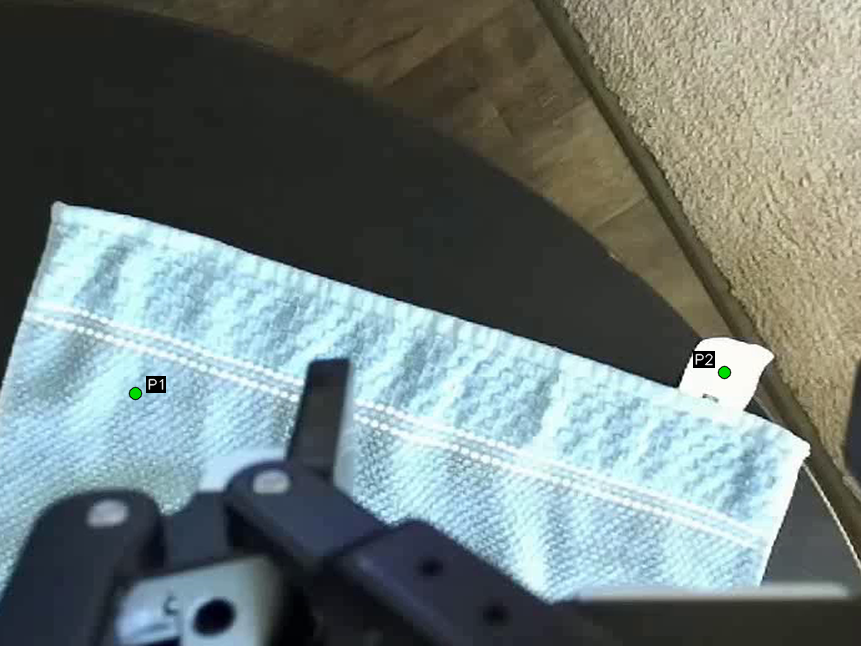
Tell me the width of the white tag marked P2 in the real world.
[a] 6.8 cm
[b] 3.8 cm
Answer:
[b]
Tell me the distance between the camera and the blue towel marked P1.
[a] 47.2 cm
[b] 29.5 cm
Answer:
[a]
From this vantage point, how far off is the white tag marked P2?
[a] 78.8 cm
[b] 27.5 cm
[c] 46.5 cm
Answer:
[c]
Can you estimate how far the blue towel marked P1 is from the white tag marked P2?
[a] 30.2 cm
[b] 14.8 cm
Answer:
[a]
